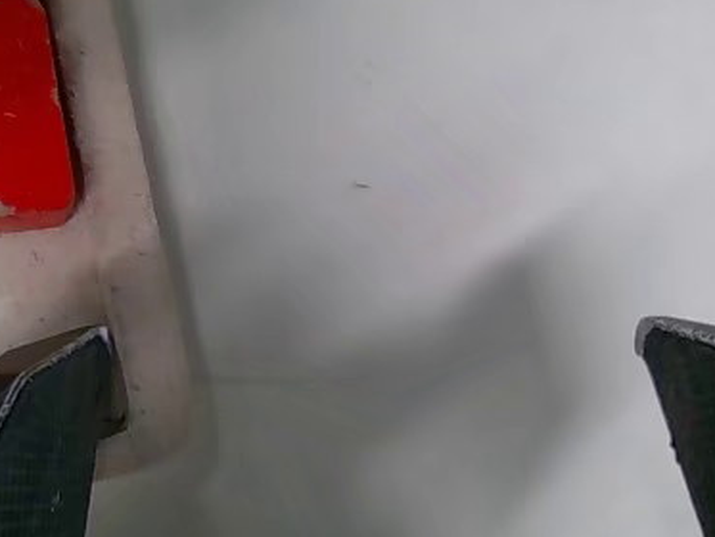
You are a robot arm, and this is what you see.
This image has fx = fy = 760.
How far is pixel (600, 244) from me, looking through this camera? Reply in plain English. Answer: 161 millimetres.
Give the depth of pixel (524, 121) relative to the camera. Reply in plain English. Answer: Estimated at 160 millimetres.
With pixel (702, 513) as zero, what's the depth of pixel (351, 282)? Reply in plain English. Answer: My estimate is 41 millimetres.
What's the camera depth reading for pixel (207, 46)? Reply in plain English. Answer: Roughly 135 millimetres.
